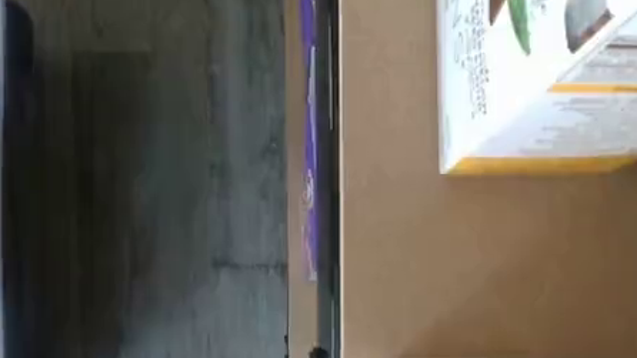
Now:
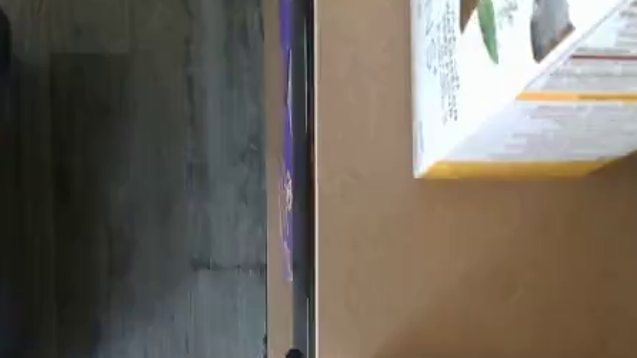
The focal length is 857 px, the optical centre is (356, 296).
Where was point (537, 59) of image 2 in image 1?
[572, 49]
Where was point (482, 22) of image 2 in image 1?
[513, 12]
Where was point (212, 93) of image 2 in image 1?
[233, 92]
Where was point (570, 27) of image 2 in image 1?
[608, 15]
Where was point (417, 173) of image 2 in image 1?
[443, 169]
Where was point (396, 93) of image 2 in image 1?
[421, 88]
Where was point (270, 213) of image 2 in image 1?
[291, 211]
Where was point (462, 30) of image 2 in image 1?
[491, 22]
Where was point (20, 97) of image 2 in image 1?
[43, 97]
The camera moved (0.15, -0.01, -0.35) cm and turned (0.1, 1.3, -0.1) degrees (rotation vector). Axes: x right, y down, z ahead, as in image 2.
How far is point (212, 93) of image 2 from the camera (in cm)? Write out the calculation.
Match in image 1: (233, 92)
Lens distortion: small
Corrected for the turn = (233, 92) rotated by (-0.1, -1.3, 0.1) degrees = (213, 93)
Shift in x = 213 − 212 = 1 px, too small to triangulate
Depth by eye ≈ 97.6 cm
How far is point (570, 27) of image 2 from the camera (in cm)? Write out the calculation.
Match in image 1: (608, 15)
Lens distortion: small
Corrected for the turn = (608, 15) rotated by (-0.1, -1.3, 0.1) degrees = (587, 19)
Shift in x = 587 − 570 = 17 px
Pixels from centre = 587 − 356 = 231 px
Depth = (focal length × move right − pixels from centre × move ahead) ÷ shift = (857 × 0.15 − 231 × (-0.35)) ÷ 17 = (128.55 − (-80.85)) ÷ 17 = 209.4 ÷ 17 = 12.3 cm
